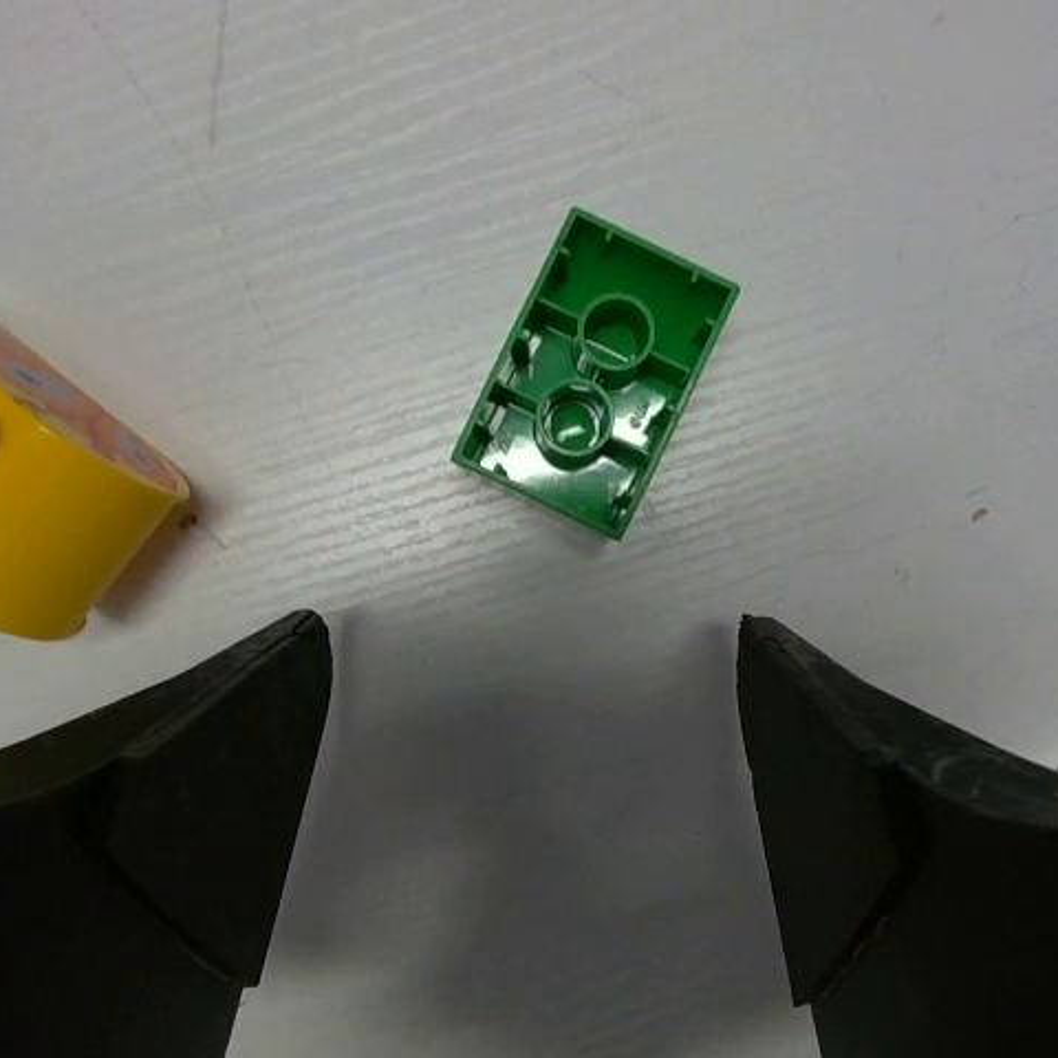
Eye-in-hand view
object length the green brick:
4.7 cm.
the green brick distance from lens:
15.6 cm.
the green brick width estimate:
3.2 cm.
